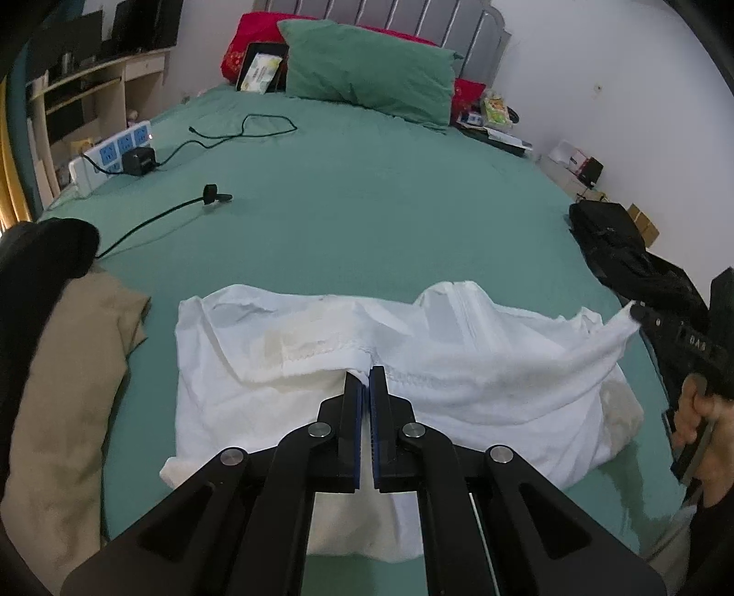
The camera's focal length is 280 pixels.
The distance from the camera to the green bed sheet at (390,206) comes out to 0.400 m.
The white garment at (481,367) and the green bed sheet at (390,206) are 0.274 m apart.
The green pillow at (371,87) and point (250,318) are 0.958 m apart.
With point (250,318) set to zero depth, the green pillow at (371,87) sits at 0.569 m.
